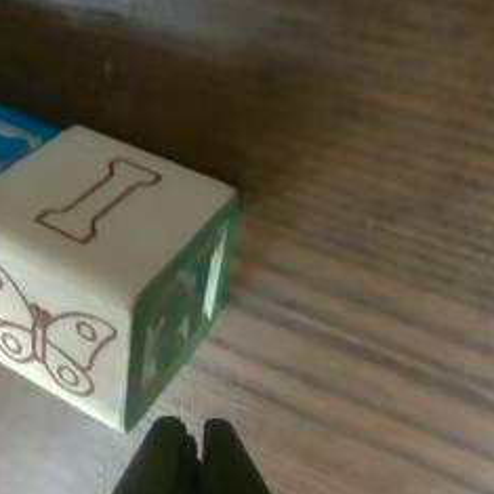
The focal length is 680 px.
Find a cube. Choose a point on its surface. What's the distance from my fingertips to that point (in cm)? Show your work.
Where the fingertips would meet: pixel (188, 451), depth ~ 9.5 cm
Cube: pixel (95, 232), depth ~ 9.1 cm
Ahead = object depth - fingertip depth = 9.1 - 9.5 = -0.4 cm
Right of the fingertips ~ -1.2 cm
Down from the fingertips ~ -3.1 cm
Total distance = sqrt(ahead**2 + right**2 + down**2) = sqrt((-0.4)**2 + (-1.2)**2 + (-3.1)**2) = 3.3 cm
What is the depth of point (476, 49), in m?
0.078
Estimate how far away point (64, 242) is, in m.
0.089
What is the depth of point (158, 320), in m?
0.091
